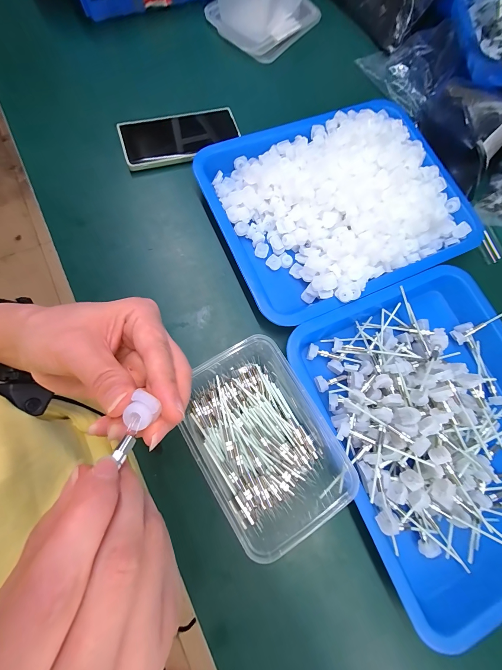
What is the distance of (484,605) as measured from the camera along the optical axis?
248mm

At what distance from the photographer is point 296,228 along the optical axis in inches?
13.04

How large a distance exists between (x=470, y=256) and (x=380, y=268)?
0.17 m

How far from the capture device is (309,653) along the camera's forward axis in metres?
0.26

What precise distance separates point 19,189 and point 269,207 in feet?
3.97

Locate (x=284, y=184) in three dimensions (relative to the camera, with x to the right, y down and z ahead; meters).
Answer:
(0.041, -0.185, 0.322)

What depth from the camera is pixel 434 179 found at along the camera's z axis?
350mm

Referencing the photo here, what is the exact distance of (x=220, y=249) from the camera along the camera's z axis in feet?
1.13

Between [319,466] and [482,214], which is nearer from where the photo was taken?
[319,466]

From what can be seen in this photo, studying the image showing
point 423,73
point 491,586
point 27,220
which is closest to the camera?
point 491,586

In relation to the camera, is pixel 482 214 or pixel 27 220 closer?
pixel 482 214

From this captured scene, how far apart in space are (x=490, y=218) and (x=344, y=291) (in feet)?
0.98

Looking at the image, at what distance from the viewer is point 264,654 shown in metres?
0.25

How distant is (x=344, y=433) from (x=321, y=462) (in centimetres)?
4.1

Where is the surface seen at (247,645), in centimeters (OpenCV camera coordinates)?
(-0.3, 29.8, 25.1)

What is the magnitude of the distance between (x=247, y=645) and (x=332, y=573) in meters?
0.10

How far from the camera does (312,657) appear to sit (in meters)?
0.26

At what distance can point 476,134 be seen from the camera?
1.317 ft

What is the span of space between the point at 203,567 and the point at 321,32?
78.1 cm

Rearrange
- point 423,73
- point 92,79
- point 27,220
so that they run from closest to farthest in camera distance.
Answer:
point 92,79 → point 423,73 → point 27,220

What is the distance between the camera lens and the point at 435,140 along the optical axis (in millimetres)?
434

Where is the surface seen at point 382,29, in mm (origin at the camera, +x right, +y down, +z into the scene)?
(216, -502, 430)
